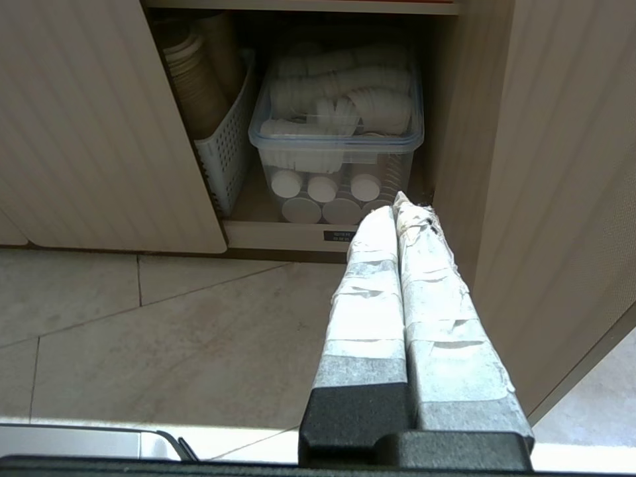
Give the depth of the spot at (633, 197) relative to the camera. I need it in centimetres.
23.0 centimetres
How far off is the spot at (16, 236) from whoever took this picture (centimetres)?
92.9 centimetres
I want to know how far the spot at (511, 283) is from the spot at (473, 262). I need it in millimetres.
99 millimetres
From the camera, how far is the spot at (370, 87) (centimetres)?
83.6 centimetres
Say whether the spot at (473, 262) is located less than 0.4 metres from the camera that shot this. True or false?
false
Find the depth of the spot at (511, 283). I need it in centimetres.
42.2 centimetres
